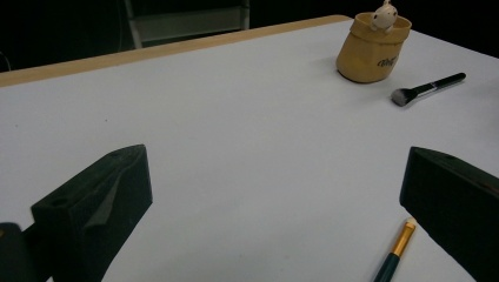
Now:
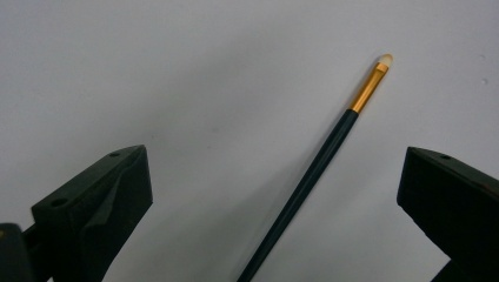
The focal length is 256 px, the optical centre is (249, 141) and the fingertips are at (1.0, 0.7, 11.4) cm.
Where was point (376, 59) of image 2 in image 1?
[404, 219]
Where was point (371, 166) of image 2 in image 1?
out of view
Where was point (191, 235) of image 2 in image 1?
out of view
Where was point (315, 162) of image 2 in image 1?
out of view
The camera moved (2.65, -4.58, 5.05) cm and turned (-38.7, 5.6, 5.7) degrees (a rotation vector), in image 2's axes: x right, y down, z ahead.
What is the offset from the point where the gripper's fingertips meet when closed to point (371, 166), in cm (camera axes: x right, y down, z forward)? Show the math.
Same point in image 1: out of view, so can't triangulate
Estimated depth ≈ 14.2 cm
Right of the camera = (x − centre x) × depth ÷ focal length = (371 − 249) × 14.2 ÷ 256 = 6.8 cm
Down from the camera = (y − centre y) × depth ÷ focal length = (166 − 141) × 14.2 ÷ 256 = 1.4 cm
From the fingertips = (right, down, depth) − fingertips = (6.8, 1.4, 14.2) − (1.0, 0.7, 11.4) = (5.8, 0.7, 2.8) cm
If I closed now, would that point be between the fingertips? no
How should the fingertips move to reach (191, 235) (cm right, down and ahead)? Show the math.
Same point in image 1: out of view, so can't triangulate
Estimated depth ≈ 12.7 cm
Right of the camera = (x − centre x) × depth ÷ focal length = (191 − 249) × 12.7 ÷ 256 = -2.9 cm
Down from the camera = (y − centre y) × depth ÷ focal length = (235 − 141) × 12.7 ÷ 256 = 4.7 cm
From the fingertips = (right, down, depth) − fingertips = (-2.9, 4.7, 12.7) − (1.0, 0.7, 11.4) = (-3.9, 4.0, 1.3) cm
If I closed now, would that point be between the fingertips? no
